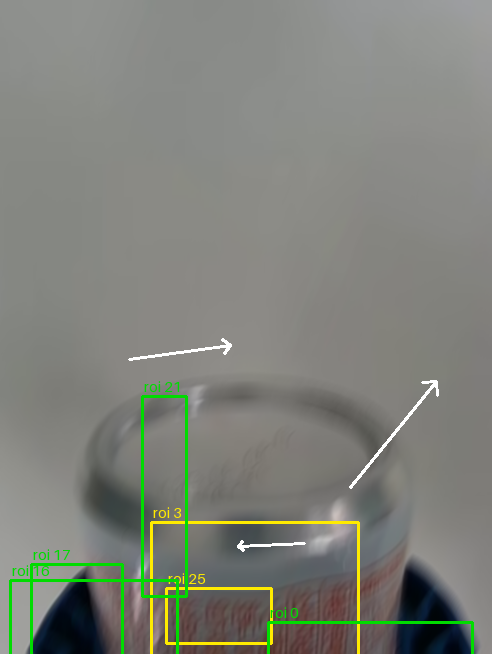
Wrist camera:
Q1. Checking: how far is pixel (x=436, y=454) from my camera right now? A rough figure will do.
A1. 153 mm.

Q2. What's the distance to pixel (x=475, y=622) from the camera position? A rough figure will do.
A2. Depth: 157 mm.

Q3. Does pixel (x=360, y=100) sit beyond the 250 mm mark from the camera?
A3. No.

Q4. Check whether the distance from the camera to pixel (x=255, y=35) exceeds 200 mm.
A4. No.

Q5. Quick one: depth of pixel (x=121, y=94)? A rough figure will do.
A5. 150 mm or so.

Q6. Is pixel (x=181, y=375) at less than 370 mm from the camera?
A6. Yes.

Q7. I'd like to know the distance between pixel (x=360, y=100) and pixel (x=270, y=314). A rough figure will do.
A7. It comes to 54 mm.

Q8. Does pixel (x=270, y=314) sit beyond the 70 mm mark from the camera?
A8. Yes.

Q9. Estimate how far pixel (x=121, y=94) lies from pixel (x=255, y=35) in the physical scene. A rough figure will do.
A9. I get 34 mm.

